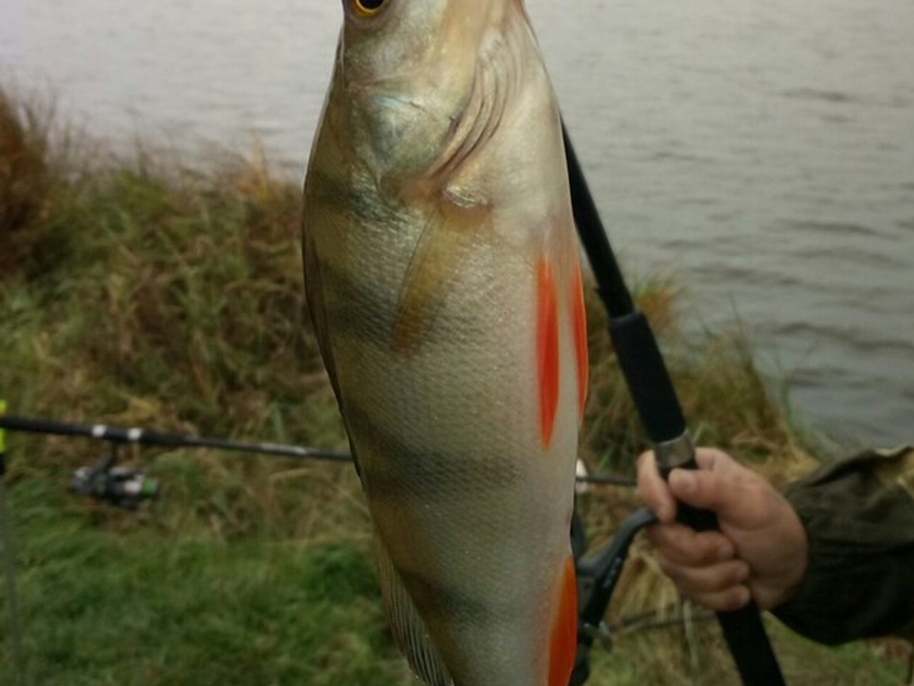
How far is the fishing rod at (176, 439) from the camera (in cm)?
86.9
